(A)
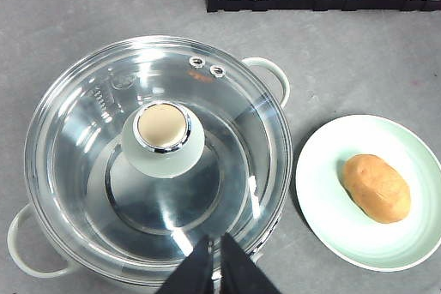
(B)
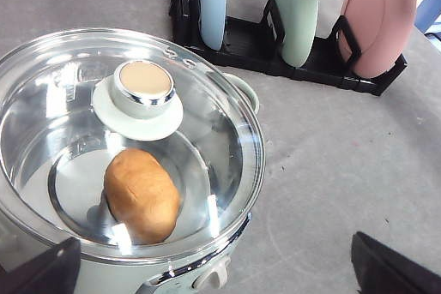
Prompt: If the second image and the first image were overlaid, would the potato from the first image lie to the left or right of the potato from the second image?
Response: right

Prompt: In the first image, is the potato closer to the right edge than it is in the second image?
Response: yes

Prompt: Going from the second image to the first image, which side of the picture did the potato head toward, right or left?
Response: right

